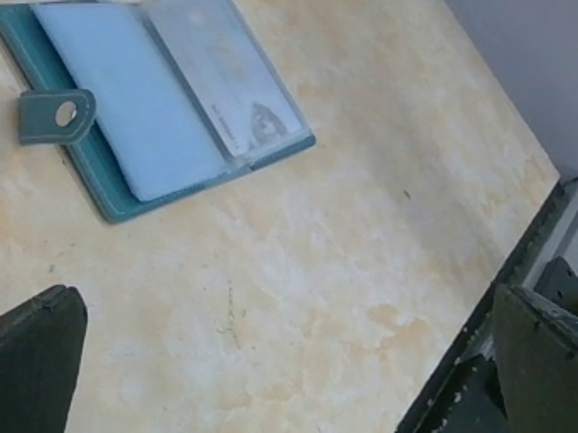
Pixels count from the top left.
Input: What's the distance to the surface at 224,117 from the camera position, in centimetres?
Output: It's about 36.1 centimetres away.
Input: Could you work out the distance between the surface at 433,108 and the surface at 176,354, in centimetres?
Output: Close to 35.0 centimetres.
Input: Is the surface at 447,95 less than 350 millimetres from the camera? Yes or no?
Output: no
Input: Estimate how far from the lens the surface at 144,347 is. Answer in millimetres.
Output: The surface at 144,347 sits about 281 millimetres away.
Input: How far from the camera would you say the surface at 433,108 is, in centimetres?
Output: The surface at 433,108 sits about 56.9 centimetres away.
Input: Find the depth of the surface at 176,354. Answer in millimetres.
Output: Looks like 290 millimetres.
